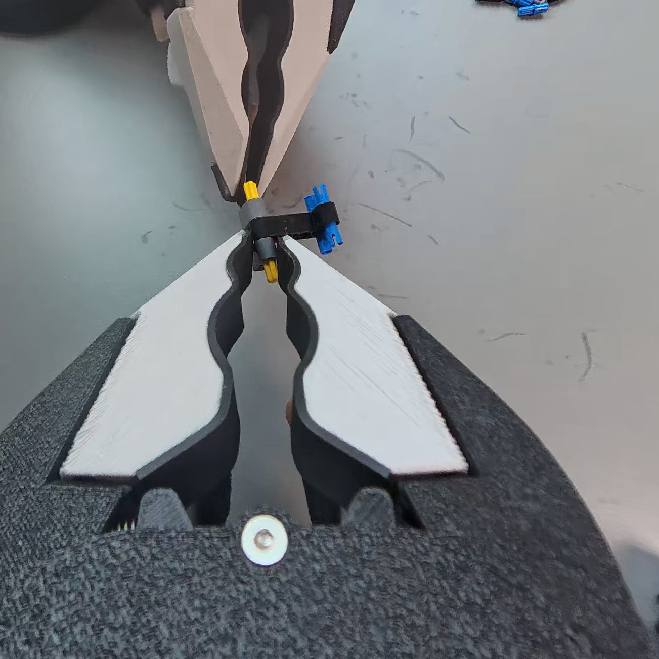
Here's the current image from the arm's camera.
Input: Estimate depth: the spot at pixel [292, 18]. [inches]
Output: 5.3in
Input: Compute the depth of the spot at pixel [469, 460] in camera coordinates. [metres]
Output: 0.073m
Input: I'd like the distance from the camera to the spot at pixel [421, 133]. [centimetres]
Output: 21.2cm
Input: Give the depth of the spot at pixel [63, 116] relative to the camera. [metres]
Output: 0.189m
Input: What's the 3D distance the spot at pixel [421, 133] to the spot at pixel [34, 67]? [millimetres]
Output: 223mm
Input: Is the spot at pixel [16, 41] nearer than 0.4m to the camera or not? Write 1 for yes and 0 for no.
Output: 1
